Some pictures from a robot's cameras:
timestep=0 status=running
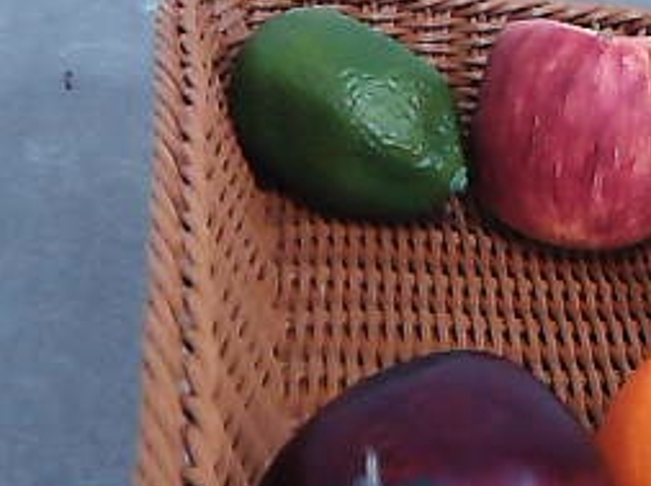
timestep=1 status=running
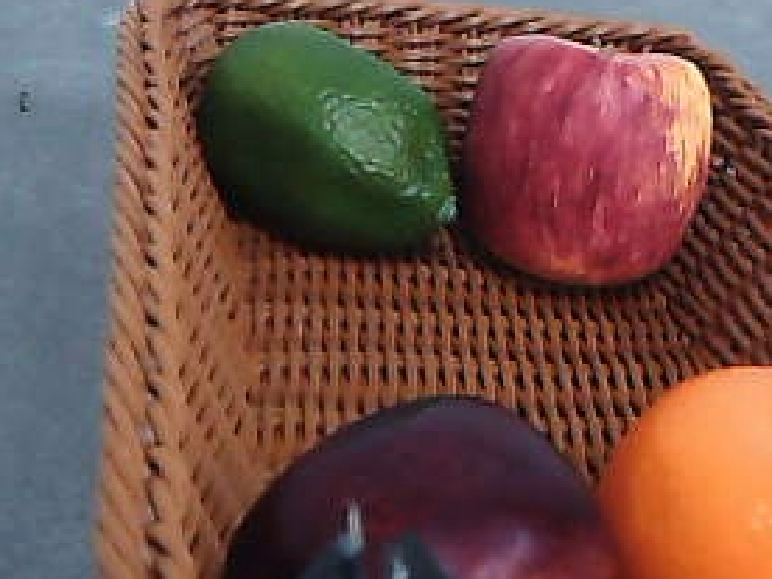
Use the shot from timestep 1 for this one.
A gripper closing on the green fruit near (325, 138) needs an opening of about 79 mm.
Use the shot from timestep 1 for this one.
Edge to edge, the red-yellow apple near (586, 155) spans 69 mm.
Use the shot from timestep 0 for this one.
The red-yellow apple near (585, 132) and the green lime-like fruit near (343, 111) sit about 72 mm from each other.
